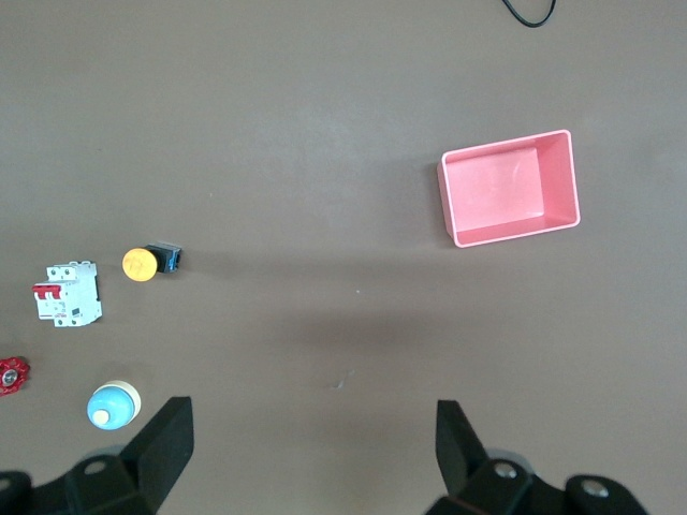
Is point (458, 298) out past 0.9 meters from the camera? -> No.
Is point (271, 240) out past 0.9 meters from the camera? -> No.
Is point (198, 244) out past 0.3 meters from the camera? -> Yes.
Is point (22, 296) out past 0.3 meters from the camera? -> Yes.
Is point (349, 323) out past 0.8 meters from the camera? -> No.
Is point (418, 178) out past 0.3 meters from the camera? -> Yes.
